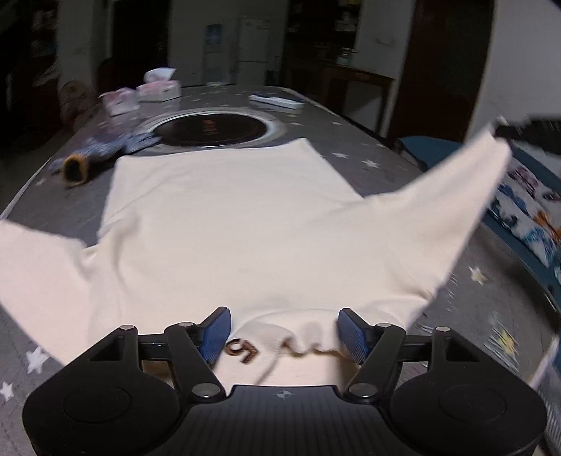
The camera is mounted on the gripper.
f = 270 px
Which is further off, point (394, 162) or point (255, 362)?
point (394, 162)
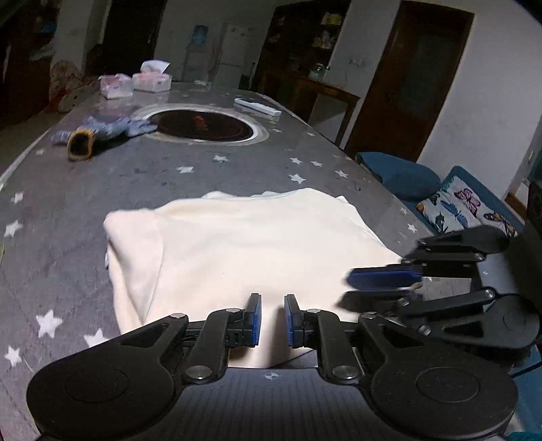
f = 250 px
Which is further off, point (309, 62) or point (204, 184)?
point (309, 62)
